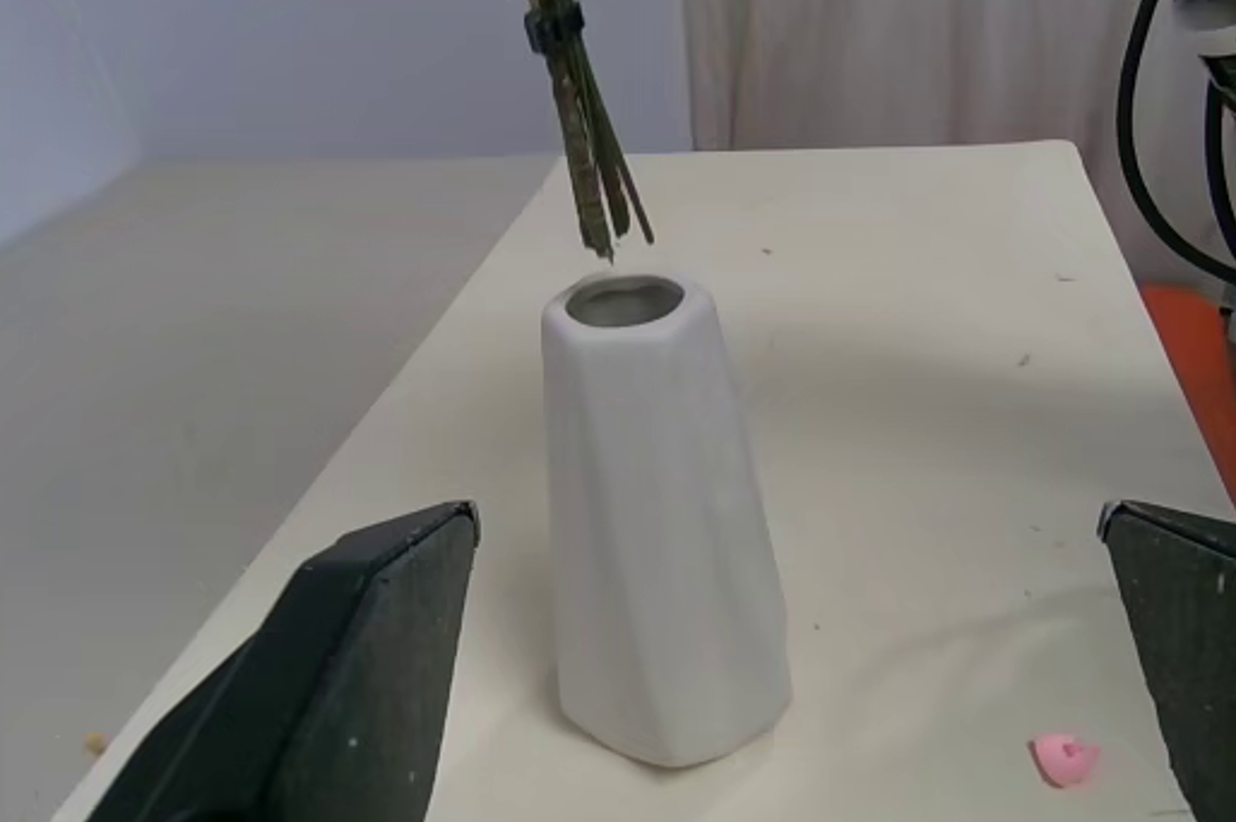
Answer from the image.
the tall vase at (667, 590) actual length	5.6in
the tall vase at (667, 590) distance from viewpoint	9.9in
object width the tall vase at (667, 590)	2.3in
